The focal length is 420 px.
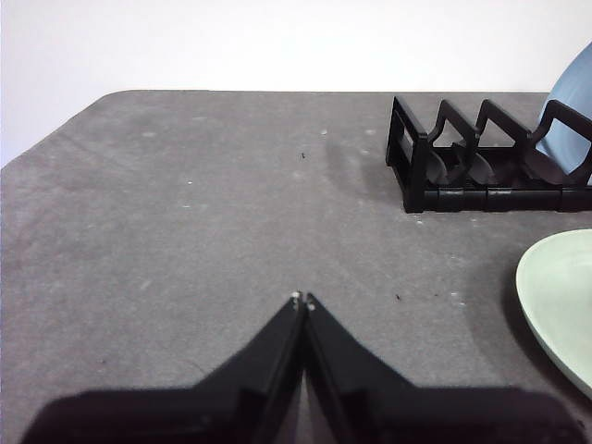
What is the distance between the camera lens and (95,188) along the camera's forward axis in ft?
1.432

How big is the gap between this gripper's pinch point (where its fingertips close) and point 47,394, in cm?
18.9

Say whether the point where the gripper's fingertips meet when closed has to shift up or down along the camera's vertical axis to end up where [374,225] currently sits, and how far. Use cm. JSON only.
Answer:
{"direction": "up", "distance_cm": 2.5}

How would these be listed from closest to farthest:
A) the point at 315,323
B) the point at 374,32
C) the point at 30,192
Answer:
the point at 315,323, the point at 30,192, the point at 374,32

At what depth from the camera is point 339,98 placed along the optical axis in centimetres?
70.9

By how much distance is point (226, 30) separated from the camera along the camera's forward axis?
27.51 inches

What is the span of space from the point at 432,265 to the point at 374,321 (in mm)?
81

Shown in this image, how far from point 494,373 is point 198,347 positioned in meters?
0.180

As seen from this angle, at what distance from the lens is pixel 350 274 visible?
0.325 metres

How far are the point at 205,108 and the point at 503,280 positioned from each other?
0.505 meters

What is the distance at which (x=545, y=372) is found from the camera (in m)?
0.251

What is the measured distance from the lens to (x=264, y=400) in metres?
0.072

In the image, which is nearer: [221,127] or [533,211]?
[533,211]

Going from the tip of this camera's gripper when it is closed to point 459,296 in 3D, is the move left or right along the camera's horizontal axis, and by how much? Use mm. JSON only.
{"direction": "right", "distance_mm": 113}

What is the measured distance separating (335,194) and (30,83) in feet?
2.056

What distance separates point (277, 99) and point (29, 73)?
43.1 centimetres

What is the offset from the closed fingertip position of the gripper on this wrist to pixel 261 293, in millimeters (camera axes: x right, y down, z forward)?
(-30, 25, 173)

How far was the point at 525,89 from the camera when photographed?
2.464 ft

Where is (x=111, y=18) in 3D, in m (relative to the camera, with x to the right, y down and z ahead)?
(-0.312, -0.333, 0.688)

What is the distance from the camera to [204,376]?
0.246m

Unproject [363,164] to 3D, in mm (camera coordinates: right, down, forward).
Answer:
(70, -69, 493)

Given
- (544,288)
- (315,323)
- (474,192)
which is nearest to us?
(315,323)

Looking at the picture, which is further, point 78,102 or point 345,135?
point 78,102

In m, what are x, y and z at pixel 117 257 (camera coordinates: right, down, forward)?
(-0.149, 0.028, 0.338)

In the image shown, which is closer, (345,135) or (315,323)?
(315,323)

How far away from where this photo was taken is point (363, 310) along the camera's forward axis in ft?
0.960

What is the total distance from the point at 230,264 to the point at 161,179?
0.172 m
